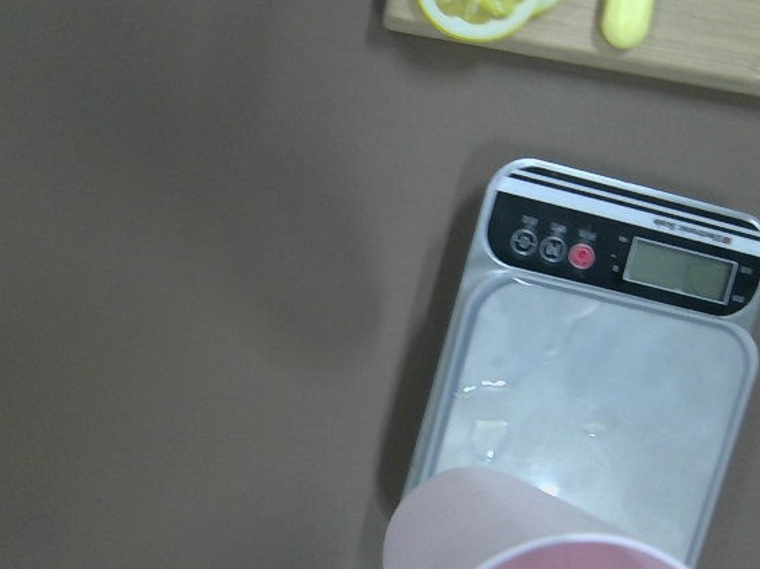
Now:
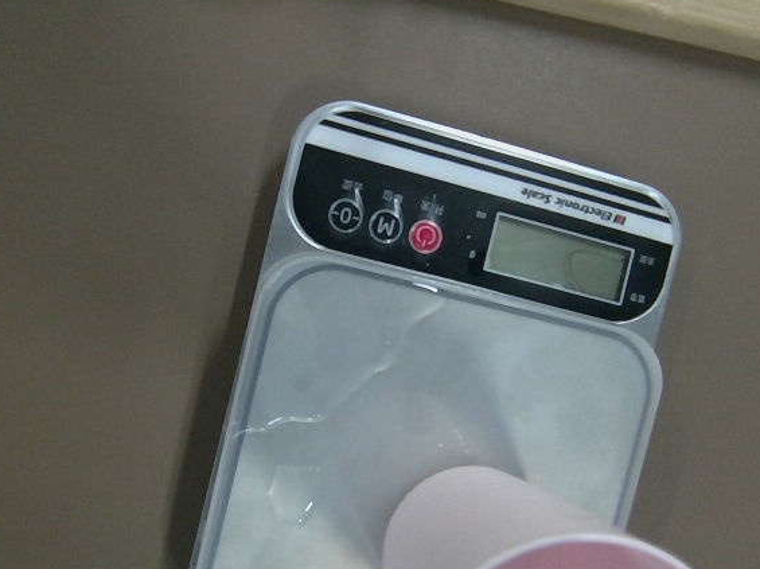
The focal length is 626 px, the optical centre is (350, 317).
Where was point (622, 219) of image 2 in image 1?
[728, 240]
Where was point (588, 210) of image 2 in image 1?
[703, 234]
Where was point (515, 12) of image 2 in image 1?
[647, 79]
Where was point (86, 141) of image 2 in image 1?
[331, 188]
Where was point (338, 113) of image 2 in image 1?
[521, 168]
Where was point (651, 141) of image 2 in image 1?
[751, 175]
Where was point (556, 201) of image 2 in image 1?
[679, 227]
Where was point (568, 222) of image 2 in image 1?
[687, 243]
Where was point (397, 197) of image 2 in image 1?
[562, 227]
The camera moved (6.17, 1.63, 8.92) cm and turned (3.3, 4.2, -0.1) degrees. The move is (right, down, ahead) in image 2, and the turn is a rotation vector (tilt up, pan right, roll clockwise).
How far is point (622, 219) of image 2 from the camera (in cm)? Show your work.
In image 1: (728, 240)
Lens distortion: small
Without the rotation = (728, 240) rotated by (-3.3, -4.2, 0.1) degrees = (666, 279)
Parallax in y = 279 - 219 = 60 px
Pixels from centre = 279 - 317 = -38 px
Depth = (focal length · move down - pixels from centre · move ahead) / parallax = (626 · 1.63 - (-38) · 8.92) / 60 = (1020.38 - (-338.96)) / 60 = 1359.34 / 60 = 22.7 cm
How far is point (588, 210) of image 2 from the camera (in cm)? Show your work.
In image 1: (703, 234)
Lens distortion: small
Without the rotation = (703, 234) rotated by (-3.3, -4.2, 0.1) degrees = (643, 273)
Parallax in y = 273 - 210 = 63 px
Pixels from centre = 273 - 317 = -44 px
Depth = (focal length · move down - pixels from centre · move ahead) / parallax = (626 · 1.63 - (-44) · 8.92) / 63 = (1020.38 - (-392.48)) / 63 = 1412.86 / 63 = 22.4 cm
